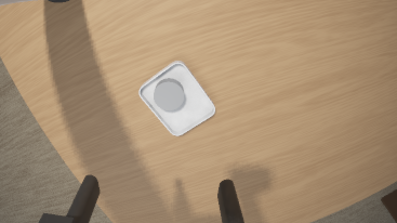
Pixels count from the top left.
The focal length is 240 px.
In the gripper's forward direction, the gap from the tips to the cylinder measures 29 centimeters.
